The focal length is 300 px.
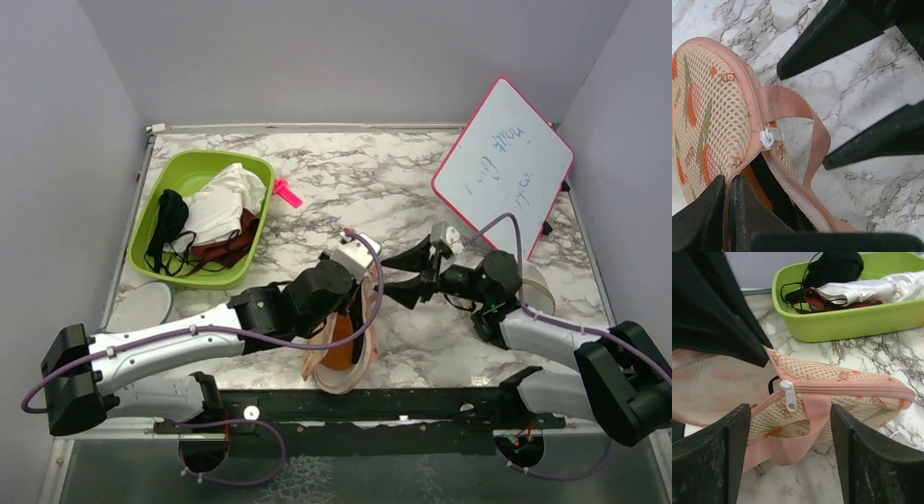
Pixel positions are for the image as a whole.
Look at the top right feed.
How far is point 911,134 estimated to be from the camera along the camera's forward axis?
140mm

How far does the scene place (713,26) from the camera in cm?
37.5

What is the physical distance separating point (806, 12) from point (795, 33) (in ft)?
0.104

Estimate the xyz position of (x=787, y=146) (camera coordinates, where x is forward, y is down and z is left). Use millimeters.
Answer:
(336, 23, 13)

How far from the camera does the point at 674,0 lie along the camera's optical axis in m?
0.383

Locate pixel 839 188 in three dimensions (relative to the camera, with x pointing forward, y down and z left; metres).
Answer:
(0.327, 0.066, -0.042)

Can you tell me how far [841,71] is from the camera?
14.38 inches

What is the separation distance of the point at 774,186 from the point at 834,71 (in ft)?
0.719

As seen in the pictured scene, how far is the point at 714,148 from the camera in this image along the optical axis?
0.158 meters

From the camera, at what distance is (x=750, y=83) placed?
16.5cm

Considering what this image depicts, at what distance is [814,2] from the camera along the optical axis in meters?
0.390

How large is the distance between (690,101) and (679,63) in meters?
0.034

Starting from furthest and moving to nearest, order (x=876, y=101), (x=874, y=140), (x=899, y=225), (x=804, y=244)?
1. (x=876, y=101)
2. (x=899, y=225)
3. (x=874, y=140)
4. (x=804, y=244)

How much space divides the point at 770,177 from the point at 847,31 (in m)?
0.090

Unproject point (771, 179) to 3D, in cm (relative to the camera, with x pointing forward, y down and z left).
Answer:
(17.4, 3.1, 1.6)

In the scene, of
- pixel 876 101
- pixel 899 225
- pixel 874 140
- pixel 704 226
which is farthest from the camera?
pixel 876 101

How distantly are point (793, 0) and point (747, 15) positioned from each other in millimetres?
60

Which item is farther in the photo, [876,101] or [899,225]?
[876,101]

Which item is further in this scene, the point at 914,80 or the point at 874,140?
the point at 914,80

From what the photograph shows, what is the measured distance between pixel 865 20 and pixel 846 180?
0.197 meters

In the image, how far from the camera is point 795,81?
35.9cm

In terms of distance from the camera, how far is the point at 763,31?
0.375 m

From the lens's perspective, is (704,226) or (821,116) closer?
(704,226)
